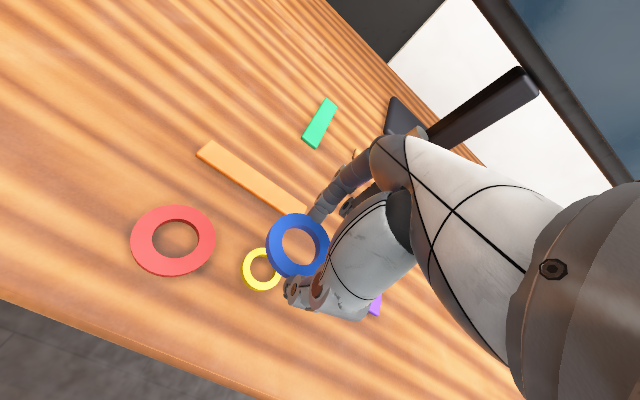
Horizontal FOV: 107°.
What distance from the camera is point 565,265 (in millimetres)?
41

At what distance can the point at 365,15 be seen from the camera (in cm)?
161.8

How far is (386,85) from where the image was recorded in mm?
683

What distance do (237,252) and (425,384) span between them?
29.1 centimetres

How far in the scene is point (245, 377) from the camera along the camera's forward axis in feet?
0.658

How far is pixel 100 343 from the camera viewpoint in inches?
26.62

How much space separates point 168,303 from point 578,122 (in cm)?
73.0

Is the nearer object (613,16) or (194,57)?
(194,57)

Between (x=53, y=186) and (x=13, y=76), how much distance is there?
106 millimetres

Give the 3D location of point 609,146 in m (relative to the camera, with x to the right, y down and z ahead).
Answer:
(0.579, -0.107, 0.479)

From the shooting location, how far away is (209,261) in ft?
0.732

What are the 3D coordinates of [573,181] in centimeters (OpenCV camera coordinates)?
(204.8, -14.9, 193.4)

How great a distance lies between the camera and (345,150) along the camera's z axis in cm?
42.7

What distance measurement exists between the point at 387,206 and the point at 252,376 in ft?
0.671

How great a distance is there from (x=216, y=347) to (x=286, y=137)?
0.268m

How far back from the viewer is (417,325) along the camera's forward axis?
34.2 centimetres

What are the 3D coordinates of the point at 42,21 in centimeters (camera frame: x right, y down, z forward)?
(-26.7, -17.1, 23.0)

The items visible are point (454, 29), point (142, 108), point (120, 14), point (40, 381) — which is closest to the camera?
point (142, 108)

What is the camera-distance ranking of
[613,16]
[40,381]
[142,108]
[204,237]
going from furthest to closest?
[40,381] → [613,16] → [142,108] → [204,237]

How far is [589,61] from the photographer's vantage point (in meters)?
0.399

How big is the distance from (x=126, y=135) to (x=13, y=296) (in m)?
0.145

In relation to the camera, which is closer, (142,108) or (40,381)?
(142,108)

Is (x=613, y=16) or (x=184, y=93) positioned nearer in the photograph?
(x=184, y=93)
